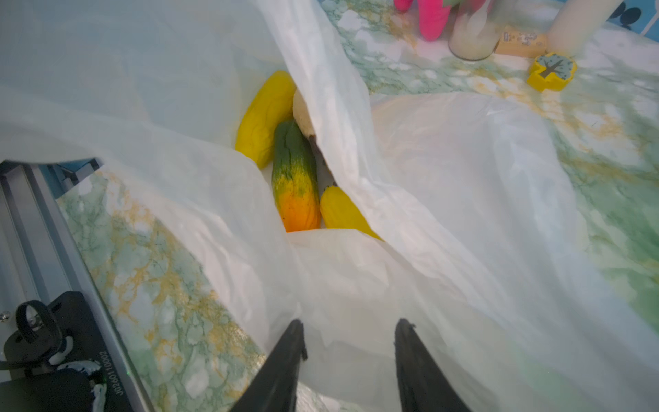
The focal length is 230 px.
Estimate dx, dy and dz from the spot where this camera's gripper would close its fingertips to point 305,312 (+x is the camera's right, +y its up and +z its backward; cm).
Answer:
(-2.7, -2.5, -7.3)

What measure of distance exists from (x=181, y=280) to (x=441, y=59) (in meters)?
0.432

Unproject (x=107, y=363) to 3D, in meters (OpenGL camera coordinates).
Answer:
(-0.221, -0.142, -0.216)

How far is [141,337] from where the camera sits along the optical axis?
0.742 ft

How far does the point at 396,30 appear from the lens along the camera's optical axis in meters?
0.371

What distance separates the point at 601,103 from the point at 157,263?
0.577 metres

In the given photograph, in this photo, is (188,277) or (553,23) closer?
(188,277)

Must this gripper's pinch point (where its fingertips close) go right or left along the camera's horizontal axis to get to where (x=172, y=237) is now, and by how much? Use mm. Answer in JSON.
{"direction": "left", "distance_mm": 194}

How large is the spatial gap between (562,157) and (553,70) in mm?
117

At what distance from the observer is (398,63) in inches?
13.62

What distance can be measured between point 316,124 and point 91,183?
1.211 feet

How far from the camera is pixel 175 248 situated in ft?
0.842

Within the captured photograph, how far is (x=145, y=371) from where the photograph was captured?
215 mm

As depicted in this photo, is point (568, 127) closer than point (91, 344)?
No

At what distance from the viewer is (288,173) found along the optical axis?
0.233m

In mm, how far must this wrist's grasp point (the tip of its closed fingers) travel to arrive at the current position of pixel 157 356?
233

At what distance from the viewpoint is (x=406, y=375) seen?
0.252ft

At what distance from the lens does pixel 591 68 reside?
12.72 inches

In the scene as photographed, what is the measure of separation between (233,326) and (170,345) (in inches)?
2.43

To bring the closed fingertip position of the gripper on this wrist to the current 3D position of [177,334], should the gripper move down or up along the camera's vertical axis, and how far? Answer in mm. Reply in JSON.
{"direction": "down", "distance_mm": 71}

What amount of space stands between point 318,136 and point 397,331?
0.078 metres

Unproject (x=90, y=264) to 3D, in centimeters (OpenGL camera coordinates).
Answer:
(-28.1, -6.5, -25.5)

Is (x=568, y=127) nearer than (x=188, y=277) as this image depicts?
No

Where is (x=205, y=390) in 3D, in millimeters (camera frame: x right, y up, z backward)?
(-124, -159, -207)

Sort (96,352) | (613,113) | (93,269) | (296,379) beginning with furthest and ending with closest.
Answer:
(613,113) → (93,269) → (96,352) → (296,379)

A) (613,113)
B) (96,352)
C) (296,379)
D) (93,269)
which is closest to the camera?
(296,379)

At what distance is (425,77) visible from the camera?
0.332 metres
